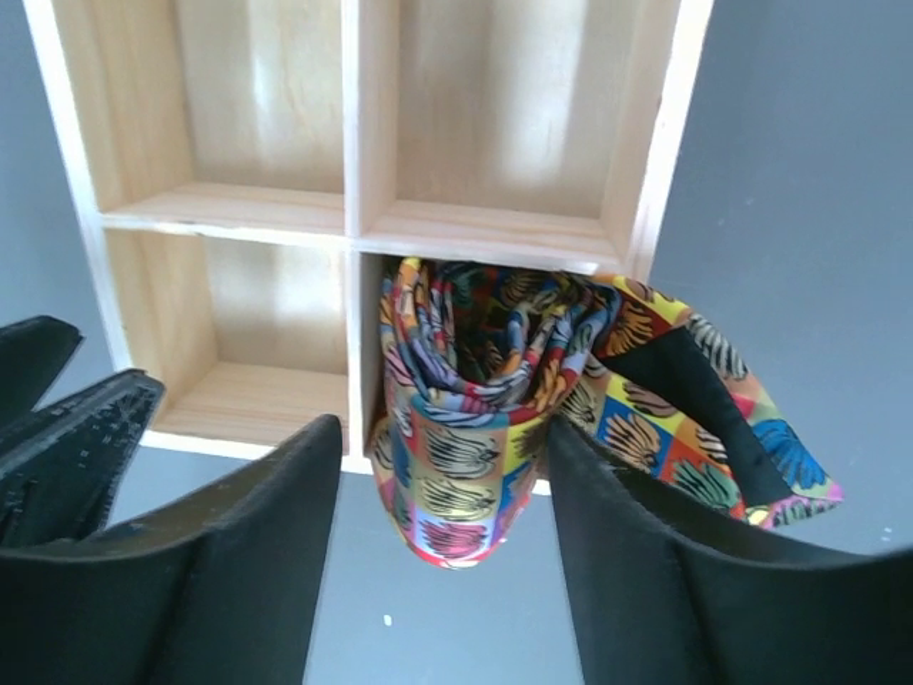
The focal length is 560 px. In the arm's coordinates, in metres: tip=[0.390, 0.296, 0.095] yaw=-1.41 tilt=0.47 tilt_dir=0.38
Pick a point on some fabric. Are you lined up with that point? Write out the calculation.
Fabric: pixel (495, 350)
Where the gripper would land: (442, 423)
Offset right in the picture ~ 0.013 m
Offset up in the picture ~ 0.020 m
Picture right, in the arm's axes = (cos(yaw), sin(yaw)) = (cos(-1.41), sin(-1.41)) = (0.160, -0.987)
Picture up, in the arm's axes = (-sin(yaw), cos(yaw)) = (0.987, 0.160)
Move = offset right * picture right + offset up * picture up = 0.013 * (0.160, -0.987) + 0.020 * (0.987, 0.160) = (0.022, -0.010) m
Target = tip + move = (0.390, 0.296) + (0.022, -0.010) = (0.412, 0.286) m
Distance to move = sqrt(0.022**2 + (-0.010)**2) = 0.024 m
Lined up (within 0.02 m)? 0.024 >= 0.02, so no
